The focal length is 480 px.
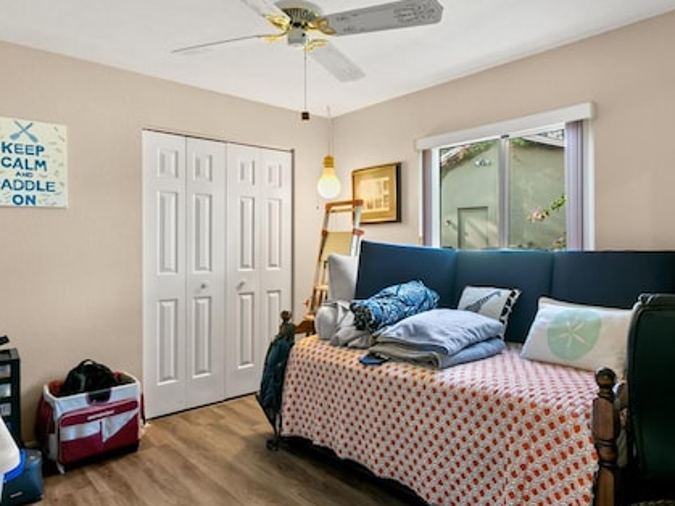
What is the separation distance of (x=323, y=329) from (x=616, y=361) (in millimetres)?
1593

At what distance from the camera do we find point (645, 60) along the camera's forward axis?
2420 millimetres

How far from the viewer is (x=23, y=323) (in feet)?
10.3

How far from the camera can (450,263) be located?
10.7 ft

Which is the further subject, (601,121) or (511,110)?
(511,110)

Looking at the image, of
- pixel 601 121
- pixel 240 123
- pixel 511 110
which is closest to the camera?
pixel 601 121

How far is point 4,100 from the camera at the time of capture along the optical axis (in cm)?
303

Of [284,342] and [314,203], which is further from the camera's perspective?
[314,203]

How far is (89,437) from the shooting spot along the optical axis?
9.68 ft

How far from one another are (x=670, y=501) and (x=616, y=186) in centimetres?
182

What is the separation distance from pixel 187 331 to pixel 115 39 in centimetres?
203

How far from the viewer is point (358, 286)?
3468mm

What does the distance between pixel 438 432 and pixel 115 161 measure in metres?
2.73

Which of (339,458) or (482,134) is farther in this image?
(482,134)

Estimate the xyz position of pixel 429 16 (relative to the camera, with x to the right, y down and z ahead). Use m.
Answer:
(0.35, -0.89, 1.77)

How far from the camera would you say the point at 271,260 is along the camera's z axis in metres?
4.27

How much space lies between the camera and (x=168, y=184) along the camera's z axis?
3691mm

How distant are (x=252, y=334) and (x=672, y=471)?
330 cm

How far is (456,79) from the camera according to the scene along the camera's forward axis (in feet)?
11.3

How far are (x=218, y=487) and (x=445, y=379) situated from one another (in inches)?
52.6

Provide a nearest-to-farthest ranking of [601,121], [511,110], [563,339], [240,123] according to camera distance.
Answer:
[563,339], [601,121], [511,110], [240,123]

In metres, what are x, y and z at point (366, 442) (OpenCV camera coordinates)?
(0.16, 0.94, 2.45)

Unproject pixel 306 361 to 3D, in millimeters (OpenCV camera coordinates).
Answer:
(-162, 619, 2828)
